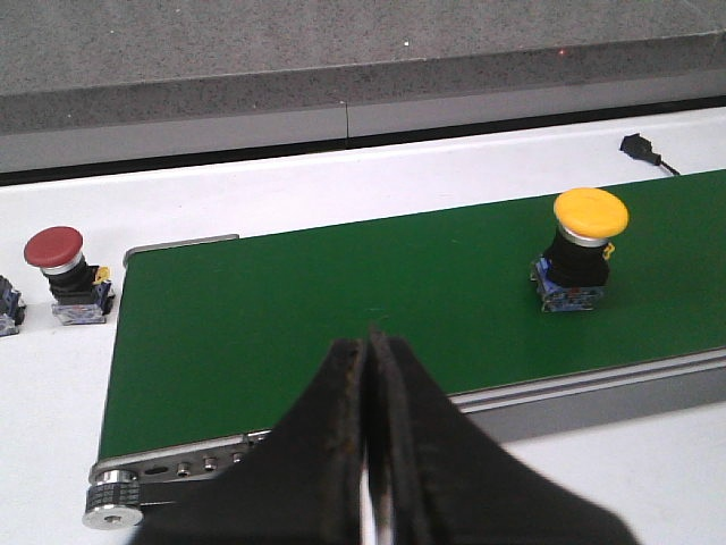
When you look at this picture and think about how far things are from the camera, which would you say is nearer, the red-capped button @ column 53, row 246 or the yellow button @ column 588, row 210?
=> The yellow button.
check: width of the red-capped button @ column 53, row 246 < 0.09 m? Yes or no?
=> Yes.
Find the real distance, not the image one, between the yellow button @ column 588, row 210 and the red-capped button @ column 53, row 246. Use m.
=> ~0.348 m.
